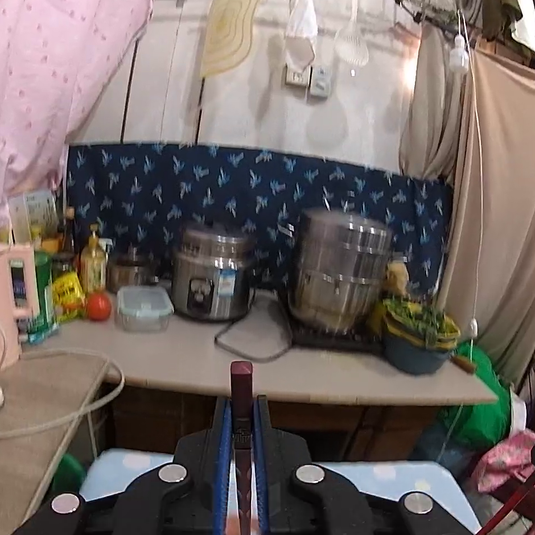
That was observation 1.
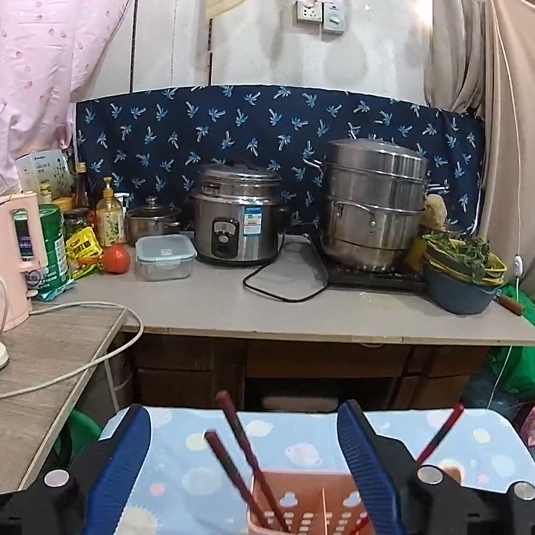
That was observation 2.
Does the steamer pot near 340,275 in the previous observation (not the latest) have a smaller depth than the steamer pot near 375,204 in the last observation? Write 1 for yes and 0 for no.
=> 0
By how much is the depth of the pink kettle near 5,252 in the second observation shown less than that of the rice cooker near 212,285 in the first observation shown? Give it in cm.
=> 43.6 centimeters.
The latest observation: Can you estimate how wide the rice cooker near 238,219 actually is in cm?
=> 23.3 centimeters.
